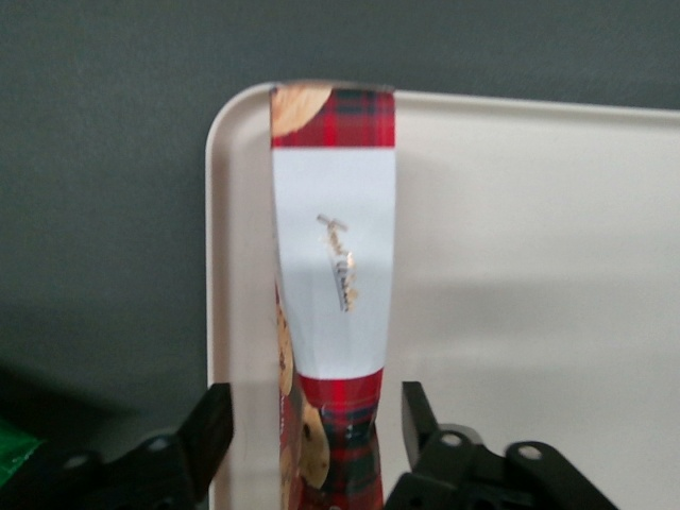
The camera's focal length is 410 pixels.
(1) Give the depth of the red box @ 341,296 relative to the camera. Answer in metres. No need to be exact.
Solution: 0.12 m
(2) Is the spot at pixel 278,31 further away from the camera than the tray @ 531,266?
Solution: No
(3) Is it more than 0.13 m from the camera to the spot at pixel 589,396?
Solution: Yes
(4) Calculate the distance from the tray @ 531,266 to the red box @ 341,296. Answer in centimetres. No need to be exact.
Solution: 15 cm
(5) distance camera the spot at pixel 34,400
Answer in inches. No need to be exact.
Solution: 8 in
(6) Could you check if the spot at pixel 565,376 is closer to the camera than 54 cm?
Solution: Yes
